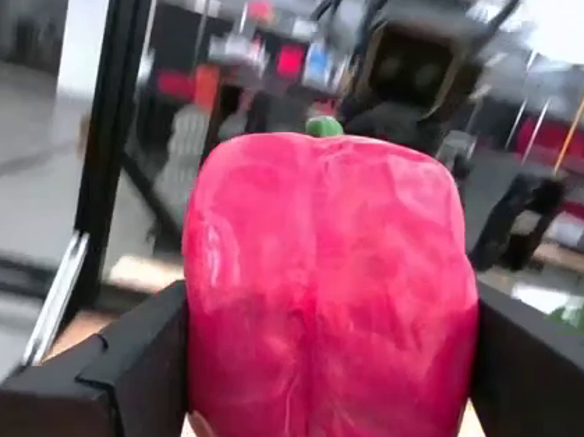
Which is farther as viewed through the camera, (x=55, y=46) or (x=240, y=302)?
(x=55, y=46)

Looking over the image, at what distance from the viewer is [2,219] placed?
7.721 ft

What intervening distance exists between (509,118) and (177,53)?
2735 mm

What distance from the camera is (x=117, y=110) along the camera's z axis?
50.4 centimetres

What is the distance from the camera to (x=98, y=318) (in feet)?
1.887

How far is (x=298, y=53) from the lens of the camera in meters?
2.254

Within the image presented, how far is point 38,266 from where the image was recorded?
0.606 m

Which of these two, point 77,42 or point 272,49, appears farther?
point 77,42

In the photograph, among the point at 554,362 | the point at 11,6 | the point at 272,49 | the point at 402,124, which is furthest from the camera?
the point at 11,6

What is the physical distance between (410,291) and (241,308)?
1.33 inches

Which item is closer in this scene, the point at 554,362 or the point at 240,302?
the point at 554,362

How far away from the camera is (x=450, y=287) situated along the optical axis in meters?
0.092

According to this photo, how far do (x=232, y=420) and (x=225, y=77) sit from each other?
2444mm

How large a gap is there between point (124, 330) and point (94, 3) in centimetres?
495.1

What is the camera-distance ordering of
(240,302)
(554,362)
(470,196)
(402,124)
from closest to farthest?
(554,362)
(240,302)
(470,196)
(402,124)

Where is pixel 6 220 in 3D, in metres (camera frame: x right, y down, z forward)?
(-1.546, 0.012, 2.369)

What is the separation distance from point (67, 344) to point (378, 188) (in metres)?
0.526

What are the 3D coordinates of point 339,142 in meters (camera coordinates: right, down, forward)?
(0.011, -0.018, 0.105)

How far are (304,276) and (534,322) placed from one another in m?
0.042

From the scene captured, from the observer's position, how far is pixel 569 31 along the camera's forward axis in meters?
3.813

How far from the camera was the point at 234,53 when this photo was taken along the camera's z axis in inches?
91.29

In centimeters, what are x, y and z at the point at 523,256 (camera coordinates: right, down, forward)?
(12.2, 2.0, 24.0)

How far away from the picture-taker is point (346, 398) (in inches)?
3.53
